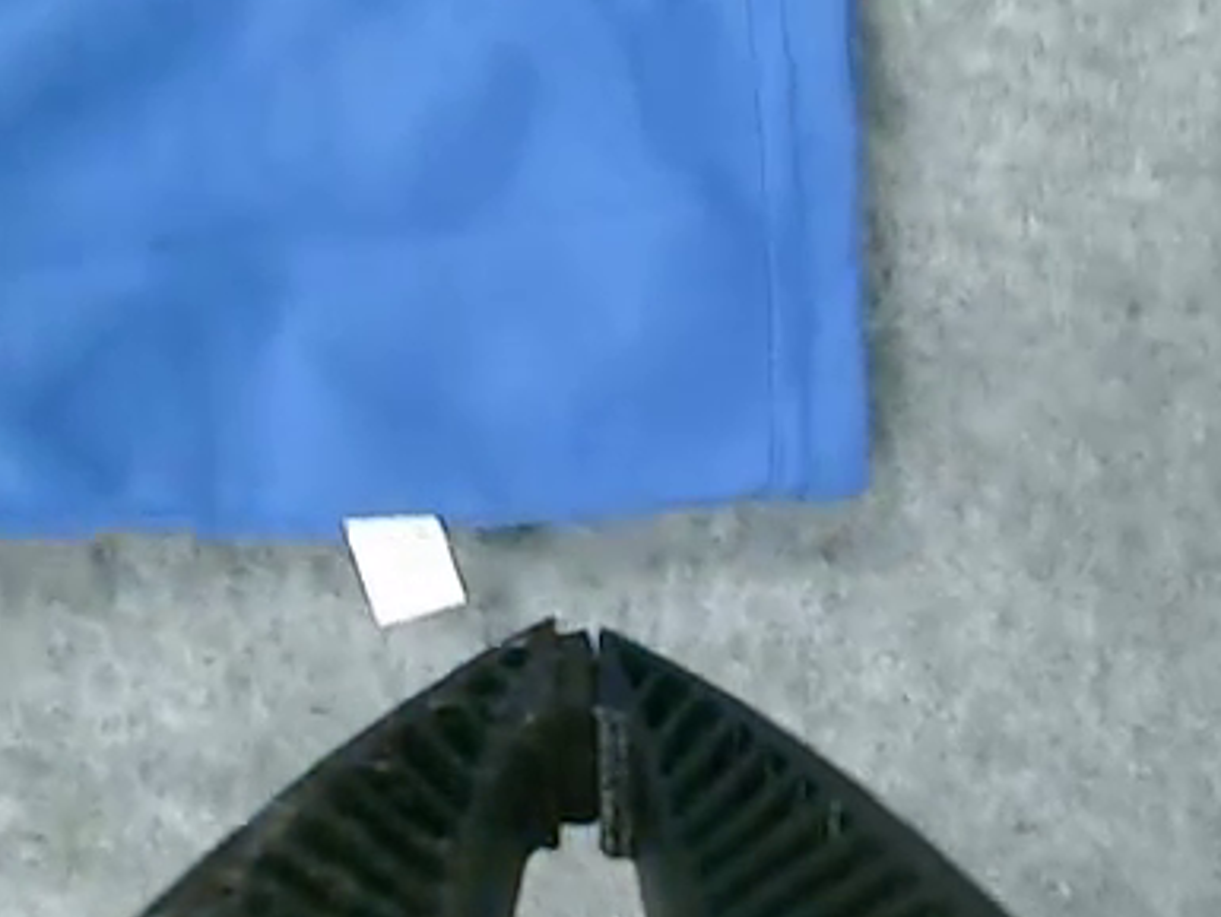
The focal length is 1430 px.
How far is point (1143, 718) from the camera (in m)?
0.280
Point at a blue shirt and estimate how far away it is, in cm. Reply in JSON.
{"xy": [296, 112], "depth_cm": 23.6}
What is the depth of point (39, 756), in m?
0.247
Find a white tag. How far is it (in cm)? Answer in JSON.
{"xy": [407, 566], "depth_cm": 25.3}
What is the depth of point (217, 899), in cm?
9.7
